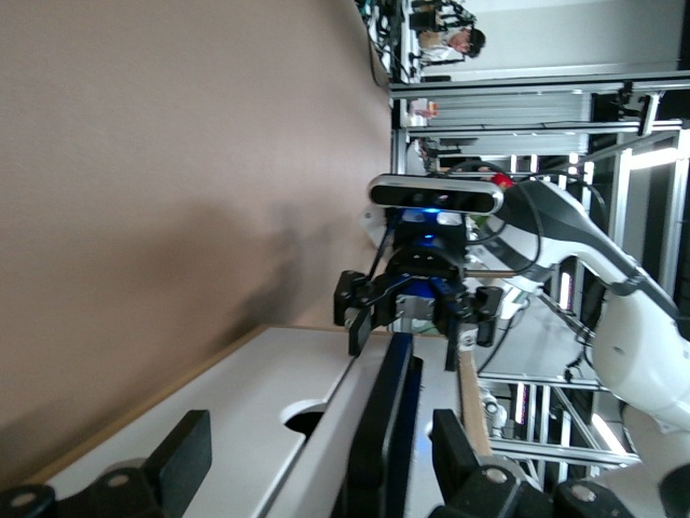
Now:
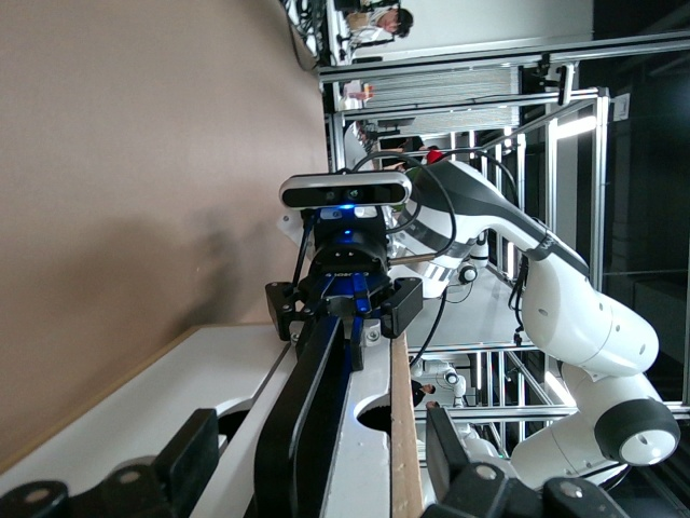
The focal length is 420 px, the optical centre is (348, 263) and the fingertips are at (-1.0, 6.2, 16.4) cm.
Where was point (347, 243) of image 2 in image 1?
[428, 246]
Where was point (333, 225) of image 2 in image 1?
[414, 228]
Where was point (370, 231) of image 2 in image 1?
[451, 239]
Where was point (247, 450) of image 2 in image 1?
[326, 452]
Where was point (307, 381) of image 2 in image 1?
[392, 383]
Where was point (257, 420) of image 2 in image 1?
[333, 423]
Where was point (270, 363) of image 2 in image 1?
[339, 368]
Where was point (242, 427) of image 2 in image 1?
[318, 428]
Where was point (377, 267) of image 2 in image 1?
[455, 275]
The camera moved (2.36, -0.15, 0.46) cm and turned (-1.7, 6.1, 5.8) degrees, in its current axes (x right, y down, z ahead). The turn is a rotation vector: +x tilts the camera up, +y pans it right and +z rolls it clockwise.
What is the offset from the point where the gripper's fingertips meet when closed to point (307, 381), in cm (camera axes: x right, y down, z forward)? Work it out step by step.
In image 1: (392, 383)
Lens distortion: small
Corrected for the turn = (392, 383) rotated by (1.7, -6.1, -5.8) degrees = (358, 366)
Disparity in x = 358 - 307 = 51 px
Pixels from centre = 358 - 348 = 10 px
Depth = (focal length × move right - pixels from centre × move ahead) / disparity = (420 × 2.36 - 10 × 0.46) / 51 = (991.2 - 4.6) / 51 = 986.6 / 51 = 19.3 cm
Right of the camera = (x - centre x) × depth / focal length = (307 - 348) × 19.3 / 420 = -1.9 cm
Down from the camera = (y - centre y) × depth / focal length = (381 - 263) × 19.3 / 420 = 5.4 cm
From the fingertips = (right, down, depth) - fingertips = (-1.9, 5.4, 19.3) - (-1.0, 6.2, 16.4) = (-0.9, -0.8, 2.9) cm
Is that point where the fingertips would close? no
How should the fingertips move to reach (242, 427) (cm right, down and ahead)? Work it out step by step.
In image 1: (318, 428)
Lens distortion: small
Corrected for the turn = (318, 428) rotated by (1.7, -6.1, -5.8) degrees = (290, 420)
Disparity in x = 290 - 242 = 48 px
Pixels from centre = 290 - 348 = -58 px
Depth = (focal length × move right - pixels from centre × move ahead) / disparity = (420 × 2.36 - (-58) × 0.46) / 48 = (991.2 - (-26.68)) / 48 = 1017.88 / 48 = 21.2 cm
Right of the camera = (x - centre x) × depth / focal length = (242 - 348) × 21.2 / 420 = -5.4 cm
Down from the camera = (y - centre y) × depth / focal length = (427 - 263) × 21.2 / 420 = 8.3 cm
From the fingertips = (right, down, depth) - fingertips = (-5.4, 8.3, 21.2) - (-1.0, 6.2, 16.4) = (-4.4, 2.1, 4.8) cm
Is that point where the fingertips would close? no
